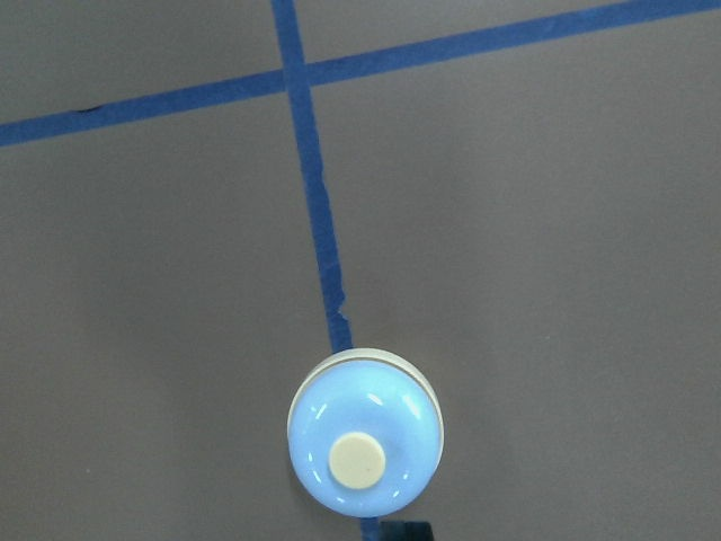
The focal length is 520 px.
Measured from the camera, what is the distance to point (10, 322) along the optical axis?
232mm

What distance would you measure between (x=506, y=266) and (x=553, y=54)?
90 mm

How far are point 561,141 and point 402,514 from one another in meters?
0.172

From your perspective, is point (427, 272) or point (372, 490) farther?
point (427, 272)

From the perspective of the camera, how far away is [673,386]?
21.7 cm

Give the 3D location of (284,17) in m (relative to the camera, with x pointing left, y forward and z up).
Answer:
(0.032, 0.221, 0.107)

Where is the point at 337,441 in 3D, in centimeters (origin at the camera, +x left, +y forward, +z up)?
(0.8, 18.6, -6.2)

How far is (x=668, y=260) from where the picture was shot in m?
0.216

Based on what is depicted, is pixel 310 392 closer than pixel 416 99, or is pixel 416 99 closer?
pixel 310 392

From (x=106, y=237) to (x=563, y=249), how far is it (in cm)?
19.7

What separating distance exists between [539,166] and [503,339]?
0.075 metres

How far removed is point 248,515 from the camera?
0.746 ft

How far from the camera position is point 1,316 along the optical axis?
0.232 meters

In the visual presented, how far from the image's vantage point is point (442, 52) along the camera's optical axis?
21.8 cm

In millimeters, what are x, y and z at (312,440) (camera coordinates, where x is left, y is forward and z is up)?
(18, 189, -62)

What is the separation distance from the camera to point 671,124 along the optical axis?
0.705 feet

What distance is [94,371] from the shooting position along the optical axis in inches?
9.07

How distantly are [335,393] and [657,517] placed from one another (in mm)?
150

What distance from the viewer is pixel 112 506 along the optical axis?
23.1 centimetres

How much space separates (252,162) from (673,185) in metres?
0.177

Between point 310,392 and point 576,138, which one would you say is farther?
point 576,138
